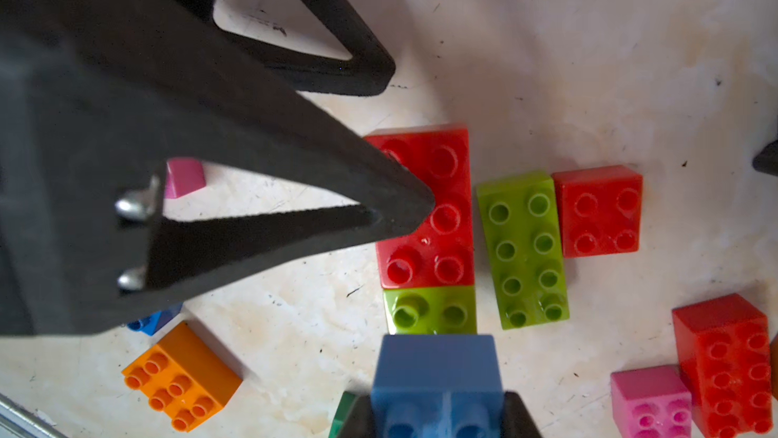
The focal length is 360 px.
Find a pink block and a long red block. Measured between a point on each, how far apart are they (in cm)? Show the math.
Pink block: pixel (650, 393), depth ~ 17.9 cm
Long red block: pixel (720, 329), depth ~ 16.3 cm
Gap in the image plane ~ 4.1 cm
Depth gap = 17.9 - 16.3 = 1.6 cm
Straight-line distance = sqrt(gap in the image plane**2 + depth gap**2) = sqrt(4.1**2 + 1.6**2) = 4.4 cm
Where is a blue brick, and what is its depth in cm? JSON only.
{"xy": [438, 393], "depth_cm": 8.3}
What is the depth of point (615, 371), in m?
0.195
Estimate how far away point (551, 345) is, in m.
0.193
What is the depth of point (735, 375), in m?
0.168
